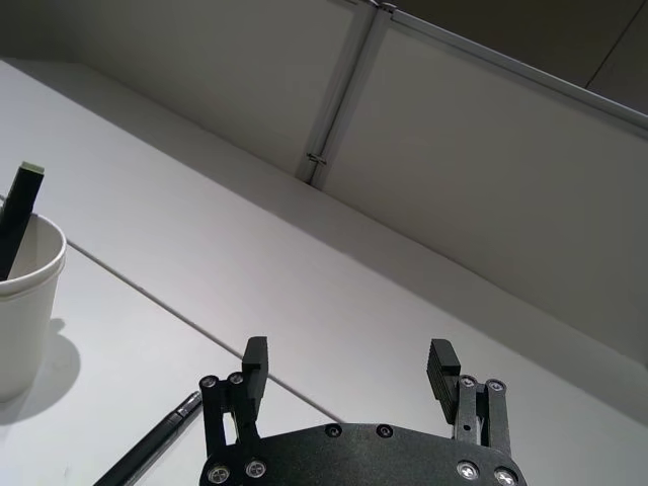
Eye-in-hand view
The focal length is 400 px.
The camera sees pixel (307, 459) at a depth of 4.2 inches.
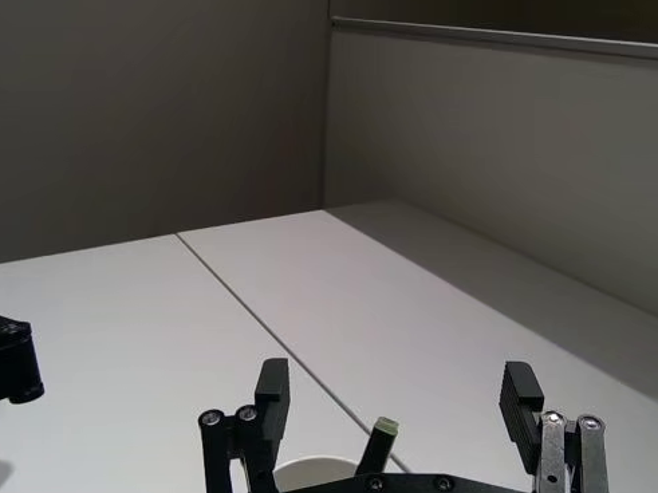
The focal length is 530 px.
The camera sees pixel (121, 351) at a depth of 24.5 inches.
